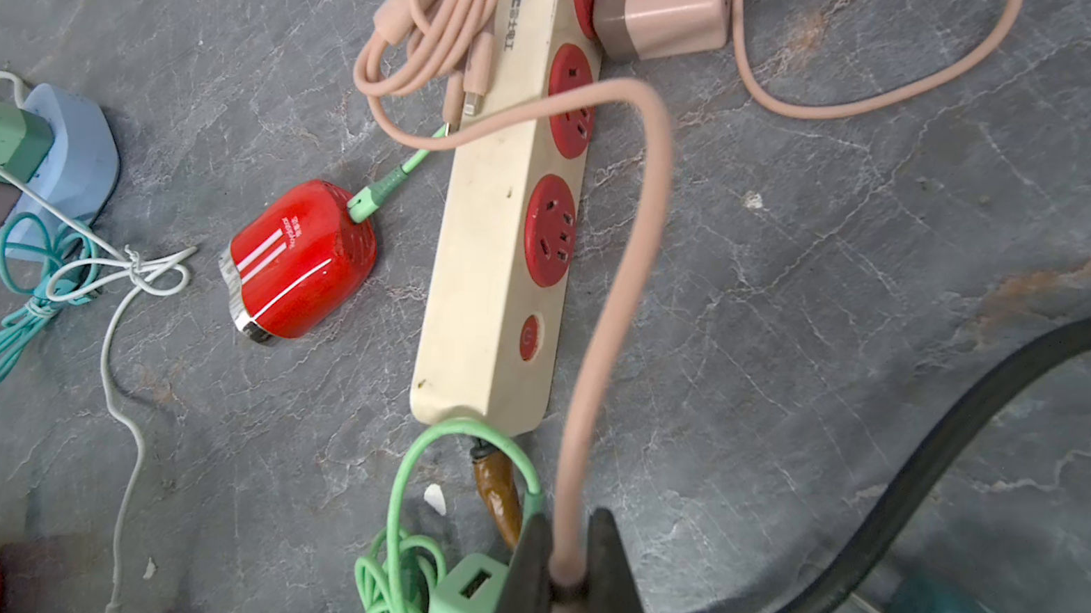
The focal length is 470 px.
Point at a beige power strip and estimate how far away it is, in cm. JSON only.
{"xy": [491, 316], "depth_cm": 14.3}
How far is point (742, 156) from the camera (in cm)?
16.7
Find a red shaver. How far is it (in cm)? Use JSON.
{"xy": [300, 259], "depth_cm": 20.2}
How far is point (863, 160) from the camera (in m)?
0.15
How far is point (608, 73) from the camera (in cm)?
19.4
